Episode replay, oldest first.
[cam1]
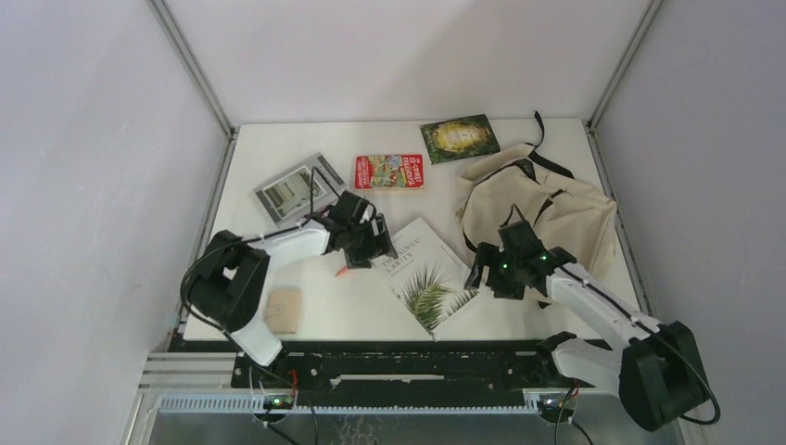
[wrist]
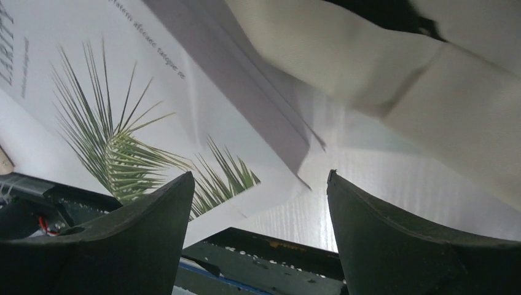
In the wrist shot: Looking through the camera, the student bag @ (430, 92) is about 12.8 centimeters away.
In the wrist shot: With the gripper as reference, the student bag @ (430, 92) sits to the right.
